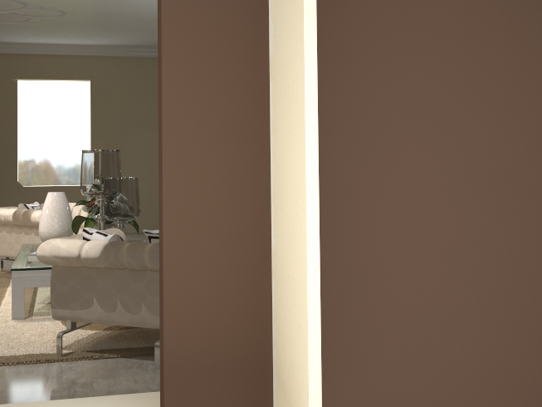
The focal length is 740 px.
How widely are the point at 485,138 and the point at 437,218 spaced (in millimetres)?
129

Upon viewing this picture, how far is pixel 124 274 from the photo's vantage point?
345cm

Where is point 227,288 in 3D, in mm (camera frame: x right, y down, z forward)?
(-55, 105, 925)

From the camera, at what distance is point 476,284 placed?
1020mm

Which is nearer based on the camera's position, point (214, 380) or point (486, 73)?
point (214, 380)

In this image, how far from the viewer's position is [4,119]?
349 inches

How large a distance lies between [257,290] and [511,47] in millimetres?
484

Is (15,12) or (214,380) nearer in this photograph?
(214,380)

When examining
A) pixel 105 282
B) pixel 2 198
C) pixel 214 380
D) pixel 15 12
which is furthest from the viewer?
pixel 2 198

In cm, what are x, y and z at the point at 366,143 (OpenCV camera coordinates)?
(12, -8, 97)

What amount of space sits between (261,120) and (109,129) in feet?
28.2

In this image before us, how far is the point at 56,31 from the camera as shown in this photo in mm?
8021

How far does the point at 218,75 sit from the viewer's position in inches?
35.7

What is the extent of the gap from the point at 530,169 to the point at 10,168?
342 inches

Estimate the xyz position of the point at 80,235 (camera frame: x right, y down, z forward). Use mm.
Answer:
(-972, 163, 3746)

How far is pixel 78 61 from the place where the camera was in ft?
29.8

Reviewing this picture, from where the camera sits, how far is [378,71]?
97 cm

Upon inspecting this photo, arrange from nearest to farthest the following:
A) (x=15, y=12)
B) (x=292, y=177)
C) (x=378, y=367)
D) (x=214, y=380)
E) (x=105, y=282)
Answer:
(x=292, y=177) < (x=214, y=380) < (x=378, y=367) < (x=105, y=282) < (x=15, y=12)

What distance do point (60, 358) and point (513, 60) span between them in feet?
9.60

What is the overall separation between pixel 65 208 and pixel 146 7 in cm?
239

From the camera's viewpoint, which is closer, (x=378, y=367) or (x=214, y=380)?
(x=214, y=380)

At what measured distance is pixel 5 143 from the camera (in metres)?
8.90

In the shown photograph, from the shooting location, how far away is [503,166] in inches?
40.3
